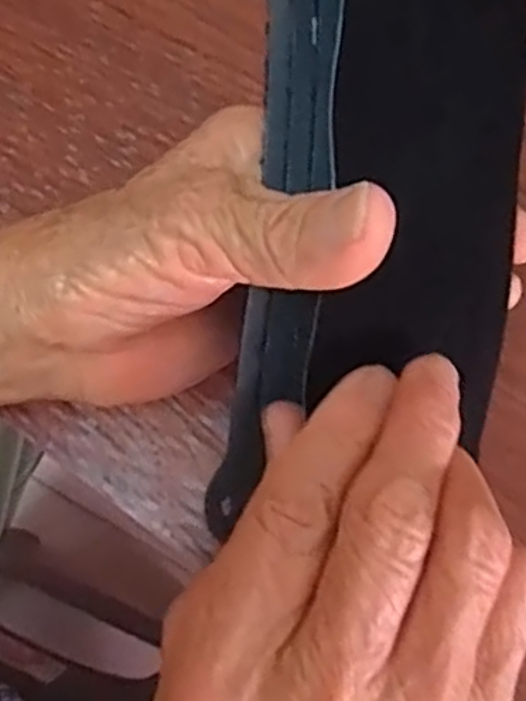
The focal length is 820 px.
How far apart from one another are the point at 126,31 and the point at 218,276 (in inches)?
7.48

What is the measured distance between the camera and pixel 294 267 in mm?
181

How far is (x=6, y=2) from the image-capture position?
0.348 meters

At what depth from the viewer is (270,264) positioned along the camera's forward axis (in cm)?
18.4

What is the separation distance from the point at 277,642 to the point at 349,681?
16 millimetres

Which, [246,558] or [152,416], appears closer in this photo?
[246,558]

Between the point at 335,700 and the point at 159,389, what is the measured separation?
10.3 cm

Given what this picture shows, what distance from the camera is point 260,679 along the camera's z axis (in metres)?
0.169

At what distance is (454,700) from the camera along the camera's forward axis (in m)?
0.171

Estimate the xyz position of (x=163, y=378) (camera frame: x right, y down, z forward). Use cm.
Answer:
(-2.8, 0.7, 23.8)

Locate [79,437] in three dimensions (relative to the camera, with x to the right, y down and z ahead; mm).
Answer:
(-65, 30, 310)

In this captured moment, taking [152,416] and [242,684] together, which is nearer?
[242,684]

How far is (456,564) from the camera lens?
0.172 m

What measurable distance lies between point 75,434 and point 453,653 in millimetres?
177

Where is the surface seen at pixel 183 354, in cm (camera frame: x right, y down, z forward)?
(-2.2, 0.0, 23.5)

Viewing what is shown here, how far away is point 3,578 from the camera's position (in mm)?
826

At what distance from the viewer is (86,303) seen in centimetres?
20.6

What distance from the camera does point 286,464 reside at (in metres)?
0.192

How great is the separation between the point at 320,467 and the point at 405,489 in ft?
0.069

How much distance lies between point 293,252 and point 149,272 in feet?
0.128
